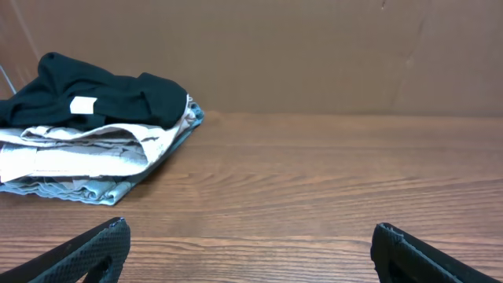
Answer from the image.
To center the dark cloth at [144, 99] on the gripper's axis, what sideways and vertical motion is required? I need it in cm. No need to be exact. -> Left by 16 cm, down by 4 cm.
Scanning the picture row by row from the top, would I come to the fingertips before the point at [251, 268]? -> Yes.
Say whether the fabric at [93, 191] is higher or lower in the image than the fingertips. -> Higher.
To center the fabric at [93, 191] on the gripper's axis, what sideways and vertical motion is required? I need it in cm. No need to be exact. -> Left by 20 cm, down by 13 cm.
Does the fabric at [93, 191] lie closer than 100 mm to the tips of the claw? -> No.
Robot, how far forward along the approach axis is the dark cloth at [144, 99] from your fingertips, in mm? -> 303 mm.
